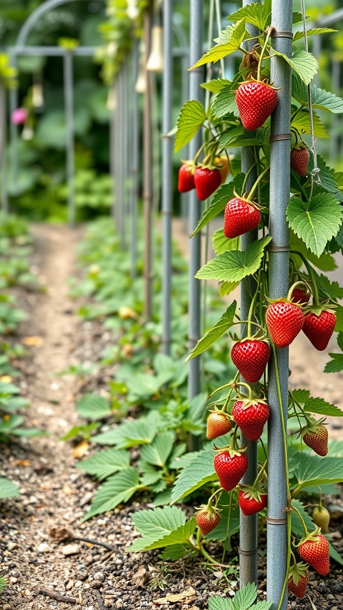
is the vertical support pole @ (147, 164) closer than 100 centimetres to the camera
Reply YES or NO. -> NO
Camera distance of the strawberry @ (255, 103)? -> Approximately 81.7 centimetres
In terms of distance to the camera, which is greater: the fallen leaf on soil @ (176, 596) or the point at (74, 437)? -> The point at (74, 437)
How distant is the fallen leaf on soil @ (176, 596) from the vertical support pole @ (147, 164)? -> Approximately 99.5 centimetres
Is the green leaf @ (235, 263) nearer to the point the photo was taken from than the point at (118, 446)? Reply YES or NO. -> YES
